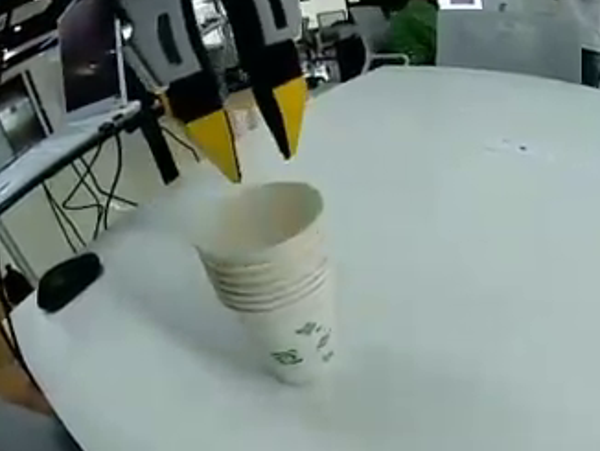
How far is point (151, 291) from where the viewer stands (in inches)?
14.95

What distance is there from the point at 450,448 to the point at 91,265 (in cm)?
43.3

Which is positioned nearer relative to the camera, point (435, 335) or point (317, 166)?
point (435, 335)

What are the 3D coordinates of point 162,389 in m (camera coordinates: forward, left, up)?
(0.266, 0.107, -0.124)

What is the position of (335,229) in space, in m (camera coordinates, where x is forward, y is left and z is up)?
(0.403, -0.037, -0.004)

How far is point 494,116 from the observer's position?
0.627 meters

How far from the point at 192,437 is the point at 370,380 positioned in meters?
0.129

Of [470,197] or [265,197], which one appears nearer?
[265,197]

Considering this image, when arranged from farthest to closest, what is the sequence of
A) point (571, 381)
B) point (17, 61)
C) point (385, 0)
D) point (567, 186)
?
point (17, 61)
point (385, 0)
point (567, 186)
point (571, 381)

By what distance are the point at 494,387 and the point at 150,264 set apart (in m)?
0.377

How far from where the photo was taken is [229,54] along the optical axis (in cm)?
438.6

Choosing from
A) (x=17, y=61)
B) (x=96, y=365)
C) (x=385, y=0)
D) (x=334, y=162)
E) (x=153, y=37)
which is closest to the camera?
(x=153, y=37)

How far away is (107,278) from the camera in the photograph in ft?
1.386

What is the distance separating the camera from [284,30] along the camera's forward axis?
0.189 meters

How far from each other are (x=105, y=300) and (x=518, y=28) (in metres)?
1.140

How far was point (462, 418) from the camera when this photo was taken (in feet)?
0.655

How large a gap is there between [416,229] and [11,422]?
0.417 m

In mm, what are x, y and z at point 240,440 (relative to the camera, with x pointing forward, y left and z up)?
(219, 39, -137)

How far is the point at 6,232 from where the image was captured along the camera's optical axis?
4.798 feet

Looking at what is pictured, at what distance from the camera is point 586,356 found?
0.684 ft

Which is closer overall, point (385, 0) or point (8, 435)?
point (8, 435)

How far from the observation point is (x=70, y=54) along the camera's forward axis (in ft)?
1.945

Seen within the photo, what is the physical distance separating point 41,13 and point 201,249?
5.801 meters
